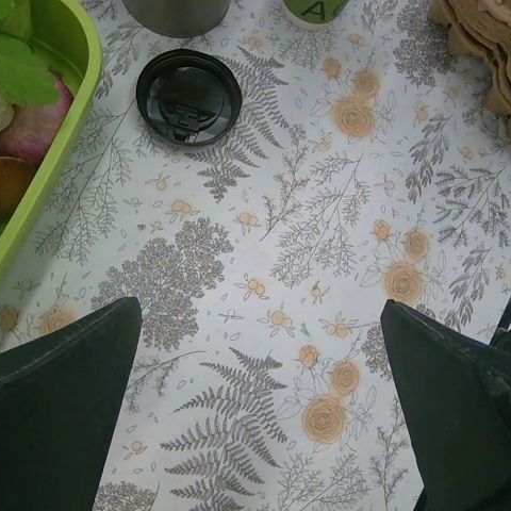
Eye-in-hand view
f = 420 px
(1) How far must the jaws travel forward to reach the level of the green tray @ (66, 36)?
Solution: 26.0cm.
(2) In which direction and by how much should the end effector translate sideways to align with the black lid @ (190, 96)?
Solution: Left 6.9cm.
(3) Give the along-axis distance from the fingertip plane to the black lid @ (190, 96).
Solution: 27.6cm.
